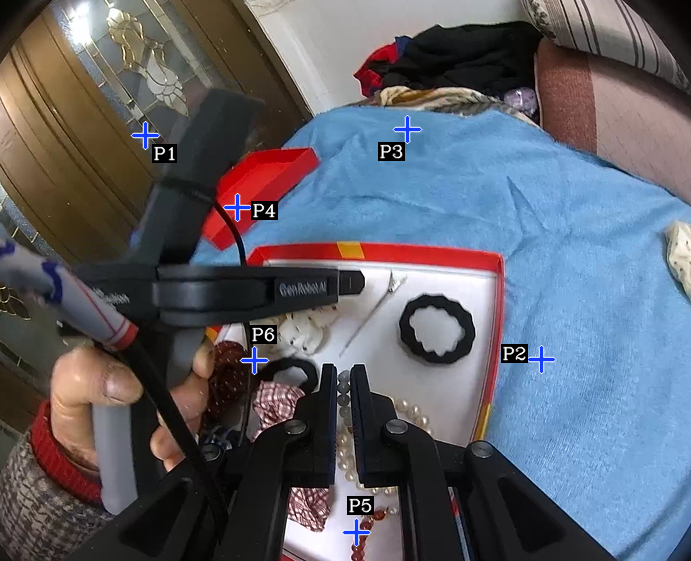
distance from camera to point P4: 48.5 cm
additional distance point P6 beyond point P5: 9.2 cm
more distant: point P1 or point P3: point P1
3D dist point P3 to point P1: 74.7 cm
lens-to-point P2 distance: 15.2 cm
